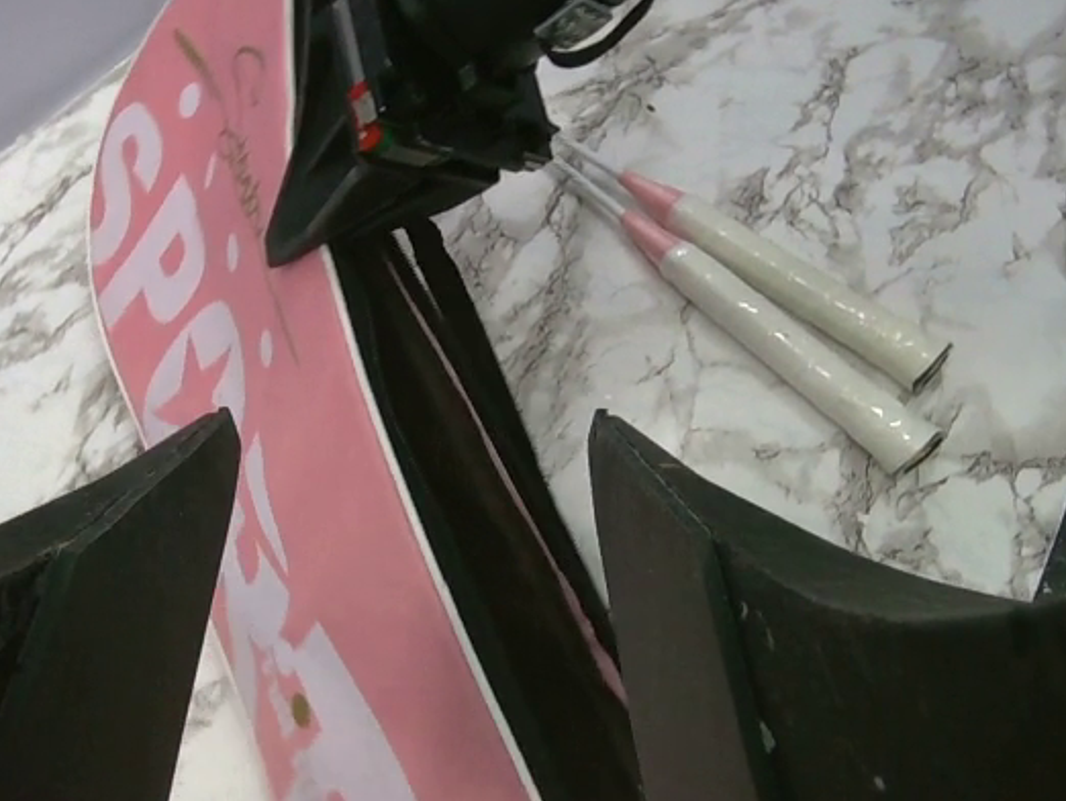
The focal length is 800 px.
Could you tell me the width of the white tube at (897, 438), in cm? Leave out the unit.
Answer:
2.7
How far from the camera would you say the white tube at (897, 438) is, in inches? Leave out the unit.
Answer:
14.5
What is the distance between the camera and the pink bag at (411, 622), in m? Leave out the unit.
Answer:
0.243
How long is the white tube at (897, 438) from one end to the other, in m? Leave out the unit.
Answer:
0.202
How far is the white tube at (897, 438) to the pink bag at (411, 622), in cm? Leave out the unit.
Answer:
25.7
